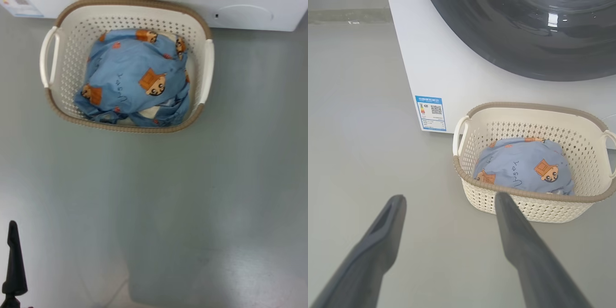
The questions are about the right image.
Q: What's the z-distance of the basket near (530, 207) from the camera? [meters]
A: 0.388 meters
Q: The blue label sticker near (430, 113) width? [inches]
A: 2.6 inches
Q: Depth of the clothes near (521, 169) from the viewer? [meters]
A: 0.452 meters
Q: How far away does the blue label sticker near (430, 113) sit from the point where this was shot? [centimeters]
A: 55.6 centimeters
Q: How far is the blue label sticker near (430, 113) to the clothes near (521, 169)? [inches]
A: 10.1 inches
